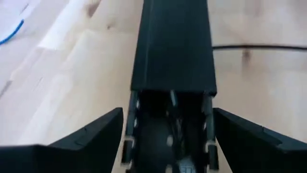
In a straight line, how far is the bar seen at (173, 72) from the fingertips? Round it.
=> It measures 3 centimetres.
